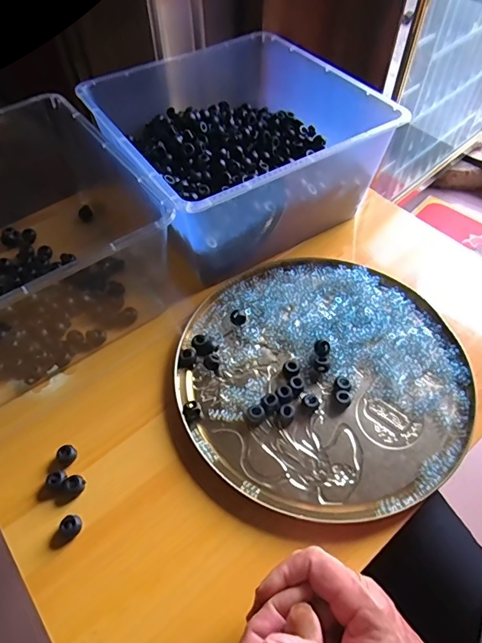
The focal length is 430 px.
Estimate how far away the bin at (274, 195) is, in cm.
57.2
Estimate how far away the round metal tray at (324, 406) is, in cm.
45.0
